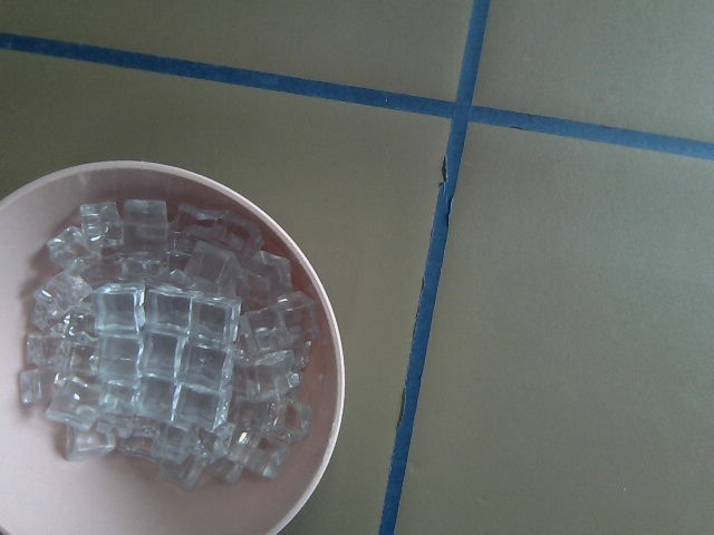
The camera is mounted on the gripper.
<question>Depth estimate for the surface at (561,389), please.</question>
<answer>336 millimeters</answer>
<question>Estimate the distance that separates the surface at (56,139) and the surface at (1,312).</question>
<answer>120 millimeters</answer>
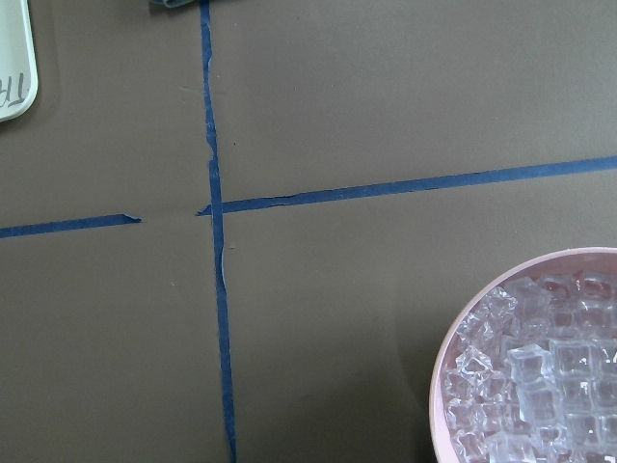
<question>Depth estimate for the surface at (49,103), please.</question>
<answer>444 millimeters</answer>
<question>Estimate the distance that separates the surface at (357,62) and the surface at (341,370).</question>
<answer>273 millimeters</answer>
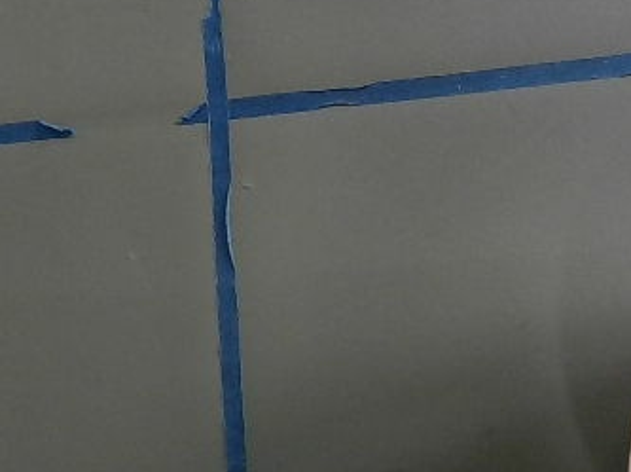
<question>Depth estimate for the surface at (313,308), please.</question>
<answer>409 millimeters</answer>
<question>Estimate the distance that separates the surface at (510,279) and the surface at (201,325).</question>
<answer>145 millimeters</answer>
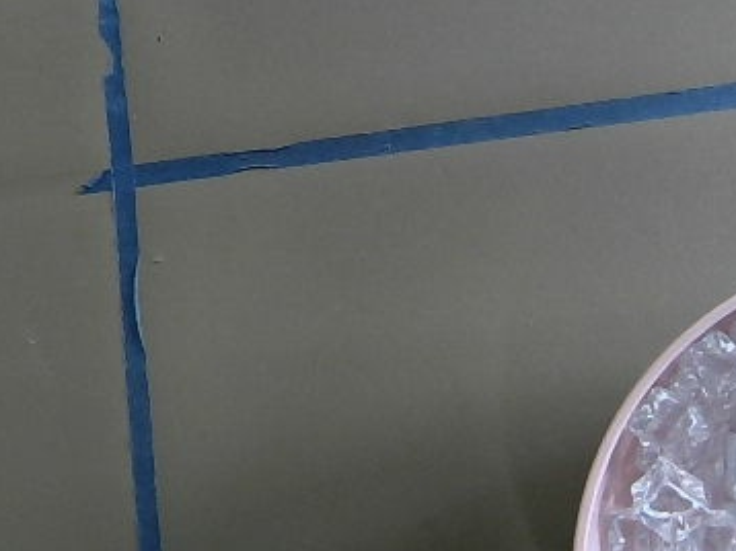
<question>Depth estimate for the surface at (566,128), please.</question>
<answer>385 millimeters</answer>
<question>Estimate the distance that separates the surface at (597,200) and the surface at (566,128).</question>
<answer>32 millimeters</answer>
